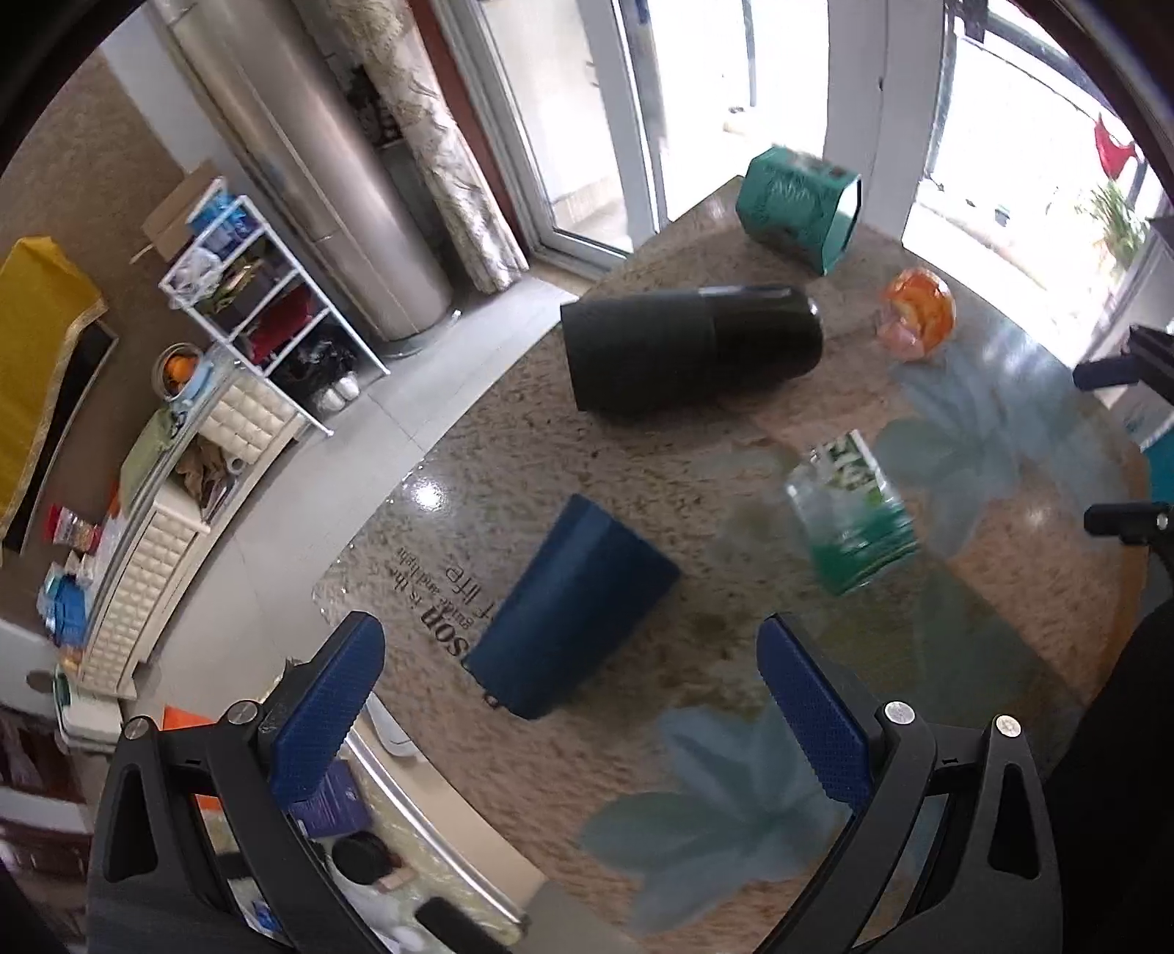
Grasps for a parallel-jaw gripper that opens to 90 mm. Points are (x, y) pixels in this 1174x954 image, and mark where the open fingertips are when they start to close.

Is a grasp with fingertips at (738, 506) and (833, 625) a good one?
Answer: No

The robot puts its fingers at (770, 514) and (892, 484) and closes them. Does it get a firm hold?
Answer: Yes

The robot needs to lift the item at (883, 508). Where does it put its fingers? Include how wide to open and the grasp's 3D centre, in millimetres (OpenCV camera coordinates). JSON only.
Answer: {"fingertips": [[776, 477], [869, 592]], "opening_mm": 90, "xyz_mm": [144, 27, 234]}

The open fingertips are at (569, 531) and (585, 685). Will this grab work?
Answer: No

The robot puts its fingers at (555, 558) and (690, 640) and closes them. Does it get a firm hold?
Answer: No

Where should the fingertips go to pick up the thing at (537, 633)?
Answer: [[509, 578], [624, 665]]

